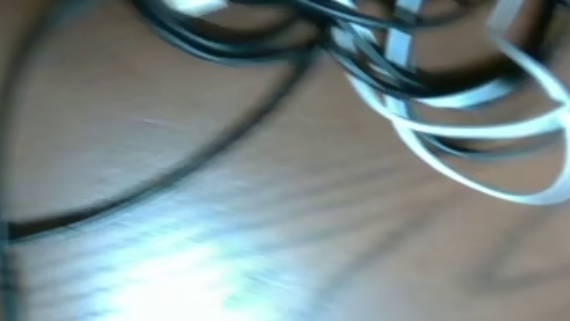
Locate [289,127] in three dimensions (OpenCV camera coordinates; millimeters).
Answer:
(1, -13, 219)

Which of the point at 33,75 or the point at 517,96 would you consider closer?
the point at 33,75

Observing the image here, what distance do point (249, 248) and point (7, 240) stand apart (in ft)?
0.32

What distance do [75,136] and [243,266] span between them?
0.286 feet

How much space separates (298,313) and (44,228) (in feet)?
0.38

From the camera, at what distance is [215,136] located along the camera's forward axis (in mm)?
211

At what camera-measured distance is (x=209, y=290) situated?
0.729 feet

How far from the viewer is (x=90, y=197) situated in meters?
0.20

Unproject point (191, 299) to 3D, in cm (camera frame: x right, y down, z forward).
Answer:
(-4.0, 5.9, 22.1)

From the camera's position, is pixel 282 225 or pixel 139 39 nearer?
pixel 139 39

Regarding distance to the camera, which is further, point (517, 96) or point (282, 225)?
point (517, 96)

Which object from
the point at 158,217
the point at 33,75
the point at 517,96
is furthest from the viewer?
the point at 517,96

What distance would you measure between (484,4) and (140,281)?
18.6 cm

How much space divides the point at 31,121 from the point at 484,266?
212 mm

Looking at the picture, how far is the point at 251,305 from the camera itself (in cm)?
22.9

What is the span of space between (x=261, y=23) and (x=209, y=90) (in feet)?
0.11

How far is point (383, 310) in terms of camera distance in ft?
0.81

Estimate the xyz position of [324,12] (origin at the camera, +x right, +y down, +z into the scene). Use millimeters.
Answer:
(15, -58, 213)

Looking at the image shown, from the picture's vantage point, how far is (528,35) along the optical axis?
242mm

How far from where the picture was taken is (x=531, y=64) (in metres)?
0.24

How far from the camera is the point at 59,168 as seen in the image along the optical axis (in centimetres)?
19.6

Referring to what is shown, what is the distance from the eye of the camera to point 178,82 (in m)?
0.20

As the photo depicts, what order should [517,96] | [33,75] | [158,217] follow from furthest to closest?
[517,96]
[158,217]
[33,75]
